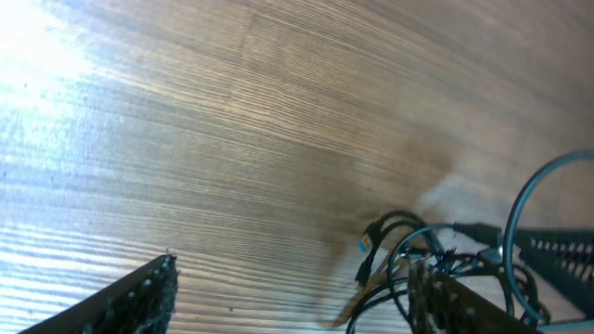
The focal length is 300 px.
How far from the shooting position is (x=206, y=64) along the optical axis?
262 mm

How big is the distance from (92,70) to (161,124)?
0.209 ft

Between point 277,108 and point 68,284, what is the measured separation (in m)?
0.23

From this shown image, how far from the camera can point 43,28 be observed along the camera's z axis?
0.22 meters

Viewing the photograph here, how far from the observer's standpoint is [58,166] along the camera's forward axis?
0.23 m

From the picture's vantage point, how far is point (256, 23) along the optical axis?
0.28 meters

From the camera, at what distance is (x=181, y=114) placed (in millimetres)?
257

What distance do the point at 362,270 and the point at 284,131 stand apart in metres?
0.17

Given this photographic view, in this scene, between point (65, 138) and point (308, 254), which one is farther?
point (308, 254)

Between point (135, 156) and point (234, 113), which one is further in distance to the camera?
point (234, 113)

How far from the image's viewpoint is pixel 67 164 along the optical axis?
23.1 cm

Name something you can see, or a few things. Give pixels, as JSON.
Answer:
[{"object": "cables", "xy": [398, 225]}]

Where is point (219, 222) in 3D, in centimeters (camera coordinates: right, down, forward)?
(-7.1, 4.9, 27.2)

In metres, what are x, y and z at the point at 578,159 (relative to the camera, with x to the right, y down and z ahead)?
(0.414, -0.013, 0.438)

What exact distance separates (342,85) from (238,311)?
0.795 feet

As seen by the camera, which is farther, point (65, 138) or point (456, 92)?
point (456, 92)

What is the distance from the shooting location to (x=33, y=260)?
8.93 inches

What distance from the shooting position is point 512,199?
1.302 ft
